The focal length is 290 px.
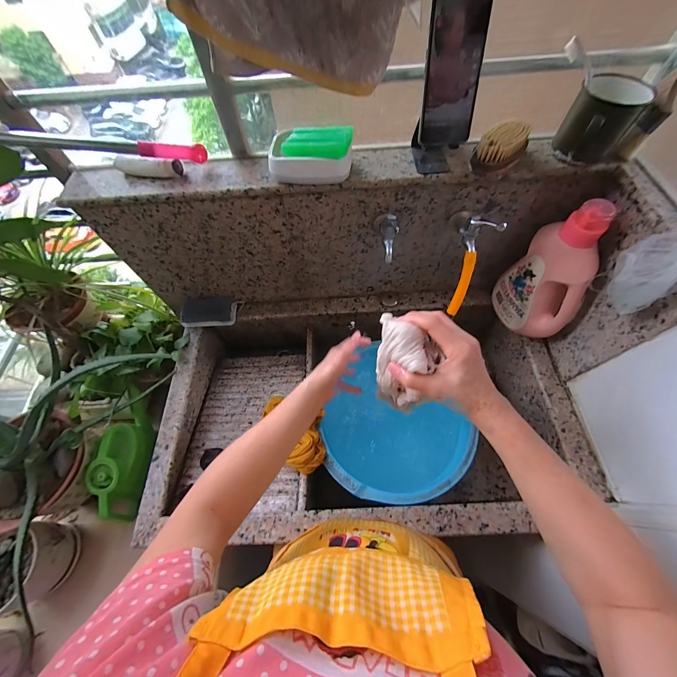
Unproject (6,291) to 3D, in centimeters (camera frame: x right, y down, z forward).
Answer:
(-75.6, -10.8, 65.6)

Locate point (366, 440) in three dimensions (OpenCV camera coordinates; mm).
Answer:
(67, 241, 680)

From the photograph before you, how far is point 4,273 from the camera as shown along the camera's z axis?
61.4 centimetres

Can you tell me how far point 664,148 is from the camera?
1.478 ft

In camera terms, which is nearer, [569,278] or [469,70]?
[469,70]

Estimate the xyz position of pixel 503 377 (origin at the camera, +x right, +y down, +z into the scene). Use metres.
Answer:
(0.477, 0.112, 0.836)

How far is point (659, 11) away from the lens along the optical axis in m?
0.48

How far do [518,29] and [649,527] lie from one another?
0.94m

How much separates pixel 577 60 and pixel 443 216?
10.24 inches

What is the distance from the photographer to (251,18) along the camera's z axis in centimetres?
32.5

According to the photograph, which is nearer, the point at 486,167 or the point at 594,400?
the point at 486,167

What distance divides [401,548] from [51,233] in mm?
906

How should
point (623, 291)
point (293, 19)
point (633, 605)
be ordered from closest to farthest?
point (633, 605)
point (293, 19)
point (623, 291)

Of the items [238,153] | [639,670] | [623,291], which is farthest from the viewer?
[238,153]

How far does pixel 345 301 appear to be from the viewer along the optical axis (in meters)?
0.77

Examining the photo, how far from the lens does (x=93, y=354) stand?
0.75m

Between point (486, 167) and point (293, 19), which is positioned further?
point (486, 167)

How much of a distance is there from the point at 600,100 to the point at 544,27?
0.34 meters

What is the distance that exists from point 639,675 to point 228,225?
27.93 inches

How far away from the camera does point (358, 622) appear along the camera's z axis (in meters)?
0.19

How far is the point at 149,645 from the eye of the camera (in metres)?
0.18

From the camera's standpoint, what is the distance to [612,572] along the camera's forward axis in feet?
0.80

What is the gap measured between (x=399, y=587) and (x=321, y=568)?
61mm
